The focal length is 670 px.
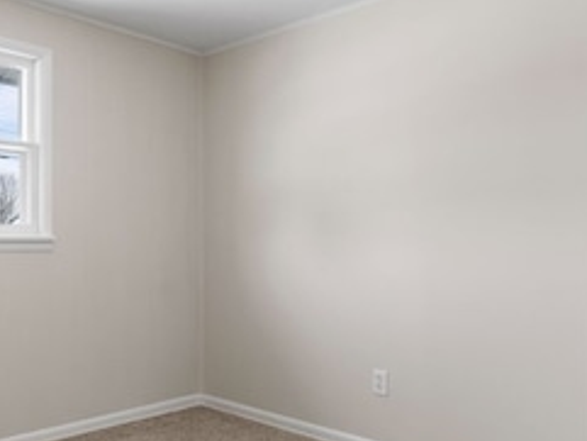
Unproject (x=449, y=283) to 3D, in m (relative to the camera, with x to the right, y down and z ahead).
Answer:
(0.72, 0.31, 3.28)

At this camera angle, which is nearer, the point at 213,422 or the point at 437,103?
the point at 437,103

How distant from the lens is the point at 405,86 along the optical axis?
347 centimetres

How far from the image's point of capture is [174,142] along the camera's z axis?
4276mm

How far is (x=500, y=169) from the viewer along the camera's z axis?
3138 mm

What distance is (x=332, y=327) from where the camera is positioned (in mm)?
3729

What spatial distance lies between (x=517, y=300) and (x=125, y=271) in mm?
2194

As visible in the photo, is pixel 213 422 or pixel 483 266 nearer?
pixel 483 266

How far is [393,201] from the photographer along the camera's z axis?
3.50 m

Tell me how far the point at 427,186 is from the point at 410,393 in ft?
3.39

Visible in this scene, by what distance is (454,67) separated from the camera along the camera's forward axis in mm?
3296

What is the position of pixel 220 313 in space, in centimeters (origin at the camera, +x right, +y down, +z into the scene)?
(-50, 61, 431)

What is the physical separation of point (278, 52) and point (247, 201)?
0.91 meters

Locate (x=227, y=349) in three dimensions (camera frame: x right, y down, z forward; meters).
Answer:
(-0.44, 0.84, 4.25)

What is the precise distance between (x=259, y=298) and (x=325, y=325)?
1.71 feet

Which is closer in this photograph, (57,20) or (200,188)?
(57,20)

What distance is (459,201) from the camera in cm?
326

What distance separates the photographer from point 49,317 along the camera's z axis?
3.55 meters

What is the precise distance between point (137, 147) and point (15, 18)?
3.32ft

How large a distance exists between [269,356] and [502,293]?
1.50 m

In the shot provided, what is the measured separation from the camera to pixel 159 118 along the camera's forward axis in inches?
165
